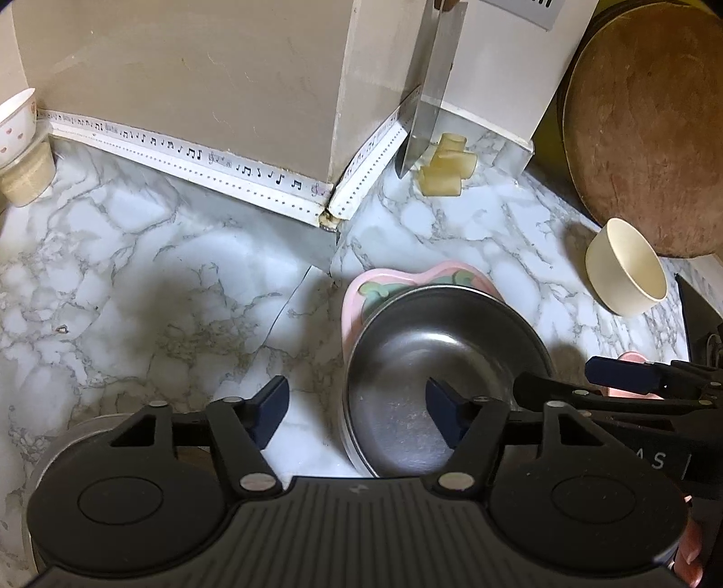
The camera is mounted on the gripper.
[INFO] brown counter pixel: not in the image
[INFO] steel bowl position in the image: (434,343)
[INFO] marble counter (x, y): (180,280)
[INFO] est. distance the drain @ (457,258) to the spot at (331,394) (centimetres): not in view
[INFO] point-to-point distance the spot at (471,163)–the spot at (403,11) (centimetres): 20.7
[INFO] the spot at (387,140) / the spot at (393,59) distance (centimetres): 8.4
